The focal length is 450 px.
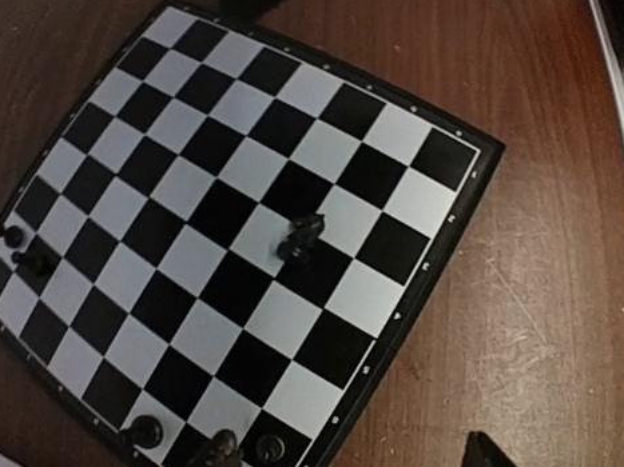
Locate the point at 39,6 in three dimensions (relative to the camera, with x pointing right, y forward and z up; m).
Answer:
(-0.276, 0.354, 0.222)

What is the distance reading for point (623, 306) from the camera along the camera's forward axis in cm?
23.6

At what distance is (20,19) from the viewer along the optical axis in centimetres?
35.2

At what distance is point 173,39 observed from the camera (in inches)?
11.74

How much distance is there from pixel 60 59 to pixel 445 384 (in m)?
0.39

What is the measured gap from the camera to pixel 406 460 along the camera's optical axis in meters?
0.23

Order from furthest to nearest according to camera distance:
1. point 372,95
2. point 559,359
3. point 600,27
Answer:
point 600,27 > point 372,95 > point 559,359

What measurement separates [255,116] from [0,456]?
298mm

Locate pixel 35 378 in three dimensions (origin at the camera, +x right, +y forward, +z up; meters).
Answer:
(-0.178, 0.242, -0.093)

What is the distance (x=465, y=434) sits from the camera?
22.8 centimetres

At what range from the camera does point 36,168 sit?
282 mm

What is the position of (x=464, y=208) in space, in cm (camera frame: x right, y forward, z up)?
(8.7, 24.7, 1.4)

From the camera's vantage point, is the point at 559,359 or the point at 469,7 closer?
the point at 559,359

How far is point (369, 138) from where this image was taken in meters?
0.26

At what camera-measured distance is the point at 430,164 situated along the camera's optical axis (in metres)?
0.26

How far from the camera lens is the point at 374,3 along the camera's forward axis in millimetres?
311

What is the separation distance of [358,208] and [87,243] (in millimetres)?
170

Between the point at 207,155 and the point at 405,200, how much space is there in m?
0.12

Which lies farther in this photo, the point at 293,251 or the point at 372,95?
the point at 372,95

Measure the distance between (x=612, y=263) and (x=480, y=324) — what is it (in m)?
0.10

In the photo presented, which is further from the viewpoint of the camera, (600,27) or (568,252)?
(600,27)

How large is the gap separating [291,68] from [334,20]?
6.5cm

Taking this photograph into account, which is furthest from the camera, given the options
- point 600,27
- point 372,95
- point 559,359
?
point 600,27
